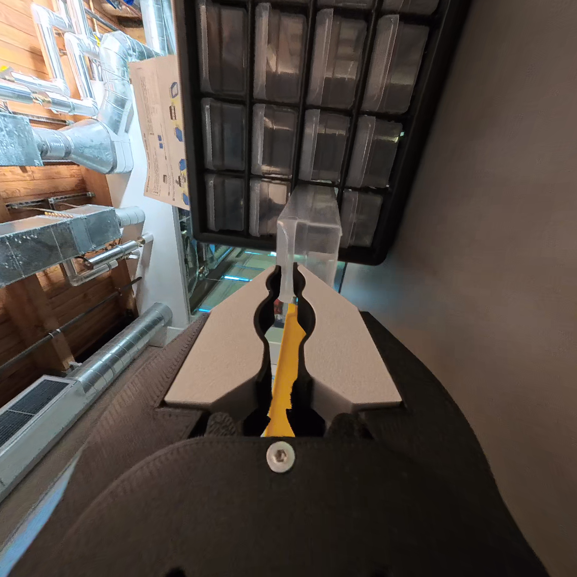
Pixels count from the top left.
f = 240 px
The image puts the black cabinet at <189, 124> at a depth of 214 millimetres.
For pixel <53, 481> versus pixel <524, 509>, the deeper object is pixel <53, 481>.
Between pixel <331, 97> and pixel <52, 323>, the one more in the foreground is pixel <331, 97>.
The distance from the camera to pixel <125, 138> is 2496 millimetres.
The camera is separated from pixel <386, 278> by 257 millimetres.
From the lens, pixel <505, 96> is about 123 millimetres away.
